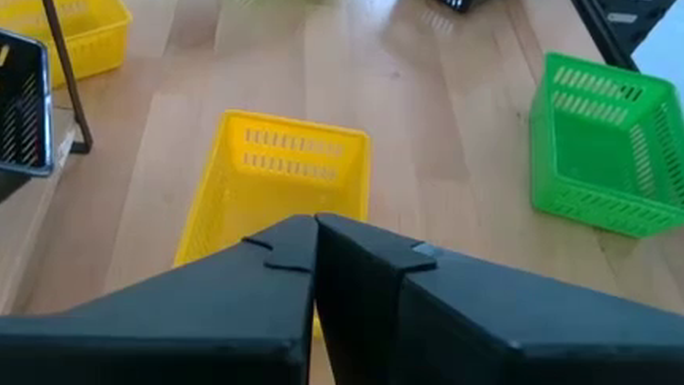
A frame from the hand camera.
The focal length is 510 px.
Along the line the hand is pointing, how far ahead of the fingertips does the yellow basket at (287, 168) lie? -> Still 29.6 cm.
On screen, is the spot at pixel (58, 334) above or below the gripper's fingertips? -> In the image, the spot at pixel (58, 334) is below the gripper's fingertips.
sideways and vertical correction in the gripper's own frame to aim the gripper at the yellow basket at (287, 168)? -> Move 0.6 cm to the right and 10.6 cm down.
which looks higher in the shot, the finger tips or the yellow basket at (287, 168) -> In the shot, the yellow basket at (287, 168) appears higher than the finger tips.
